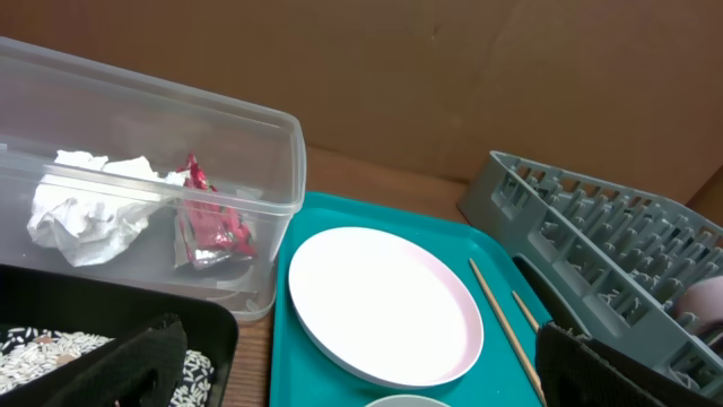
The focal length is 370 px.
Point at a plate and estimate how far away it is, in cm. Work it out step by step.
Pixel: (385, 305)
Endpoints: (290, 262), (478, 356)
Span in pixels = √((478 - 290)² + (356 - 262)²) = 210 px
True span ≈ 18.3 cm
Distance = focal length · true span / span in pixels = 370 · 18.3 / 210 = 32.2 cm
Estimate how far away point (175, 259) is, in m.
0.288
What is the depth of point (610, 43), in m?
0.611
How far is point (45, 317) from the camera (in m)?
0.229
